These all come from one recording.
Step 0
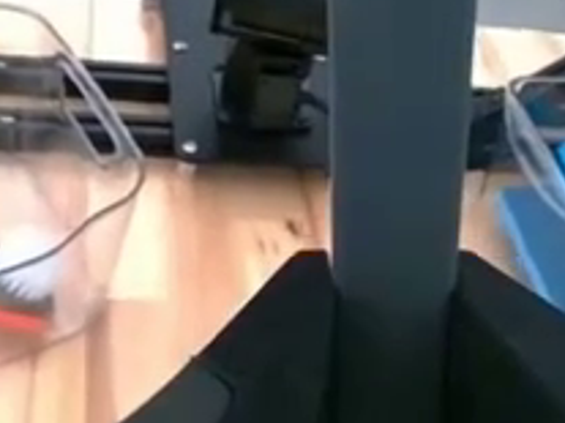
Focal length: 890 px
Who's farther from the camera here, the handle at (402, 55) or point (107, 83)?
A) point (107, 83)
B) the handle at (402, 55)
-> A) point (107, 83)
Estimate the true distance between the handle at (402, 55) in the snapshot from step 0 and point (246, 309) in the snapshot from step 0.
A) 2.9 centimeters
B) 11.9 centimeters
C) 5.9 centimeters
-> A) 2.9 centimeters
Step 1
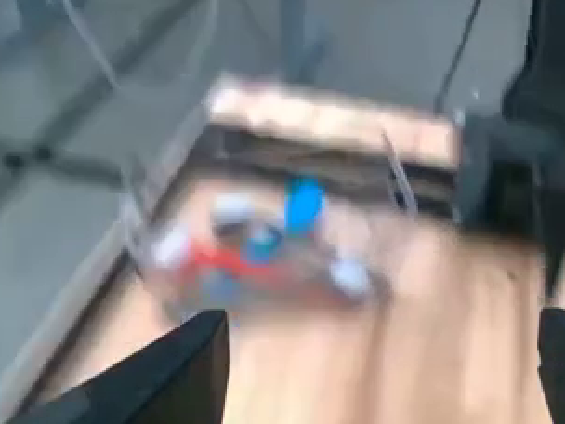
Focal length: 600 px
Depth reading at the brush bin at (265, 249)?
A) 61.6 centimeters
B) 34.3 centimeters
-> A) 61.6 centimeters
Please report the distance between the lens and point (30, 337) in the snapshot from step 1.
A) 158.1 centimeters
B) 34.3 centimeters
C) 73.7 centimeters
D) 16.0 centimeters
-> A) 158.1 centimeters
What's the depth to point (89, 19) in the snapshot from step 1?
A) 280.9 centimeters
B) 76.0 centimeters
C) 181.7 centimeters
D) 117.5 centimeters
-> A) 280.9 centimeters
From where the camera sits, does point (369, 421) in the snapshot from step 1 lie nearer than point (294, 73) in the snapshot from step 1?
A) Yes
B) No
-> A) Yes
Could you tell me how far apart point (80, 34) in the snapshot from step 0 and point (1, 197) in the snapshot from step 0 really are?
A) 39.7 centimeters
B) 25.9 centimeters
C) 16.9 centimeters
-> C) 16.9 centimeters
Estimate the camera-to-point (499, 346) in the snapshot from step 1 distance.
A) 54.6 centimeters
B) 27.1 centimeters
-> A) 54.6 centimeters
